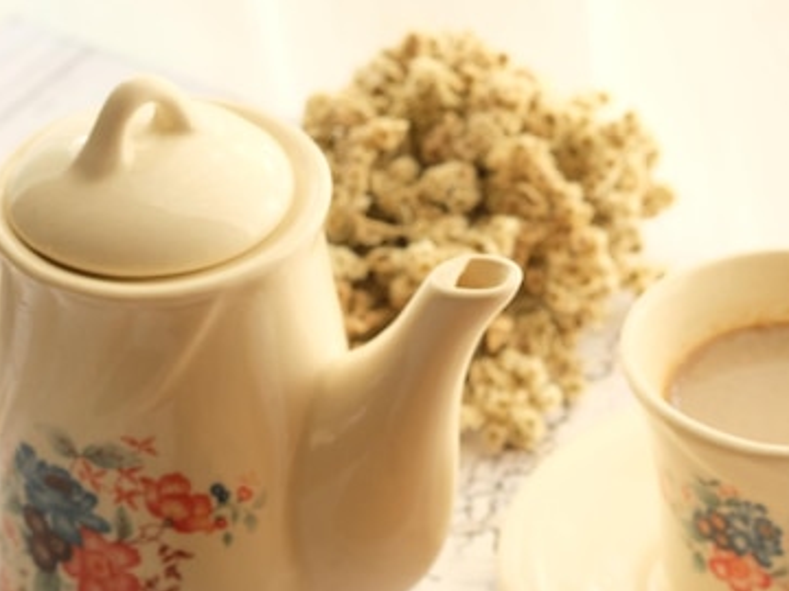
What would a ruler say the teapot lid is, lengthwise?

Approx. 7.5 cm

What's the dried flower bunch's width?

Approx. 12.3 cm

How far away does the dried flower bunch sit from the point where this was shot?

Approx. 96.3 cm

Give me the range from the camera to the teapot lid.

Approx. 77.8 cm

